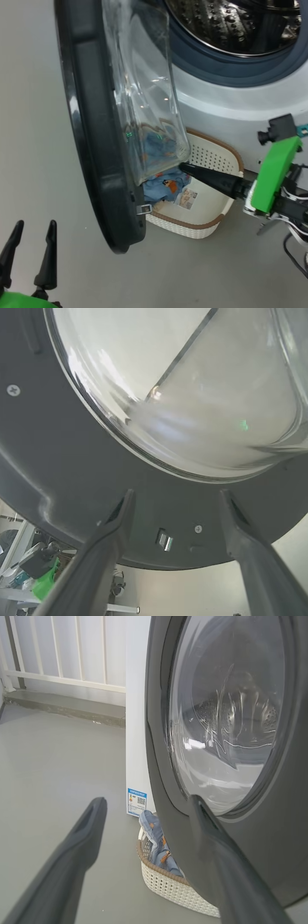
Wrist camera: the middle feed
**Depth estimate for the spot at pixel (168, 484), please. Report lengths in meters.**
0.162 meters

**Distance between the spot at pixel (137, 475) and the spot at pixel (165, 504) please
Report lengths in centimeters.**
3.0 centimeters

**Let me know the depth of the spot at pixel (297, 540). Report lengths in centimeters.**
46.5 centimeters

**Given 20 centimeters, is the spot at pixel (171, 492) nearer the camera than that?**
yes

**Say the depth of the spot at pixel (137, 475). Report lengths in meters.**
0.164 meters

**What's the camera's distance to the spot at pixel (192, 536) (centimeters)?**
16.4 centimeters

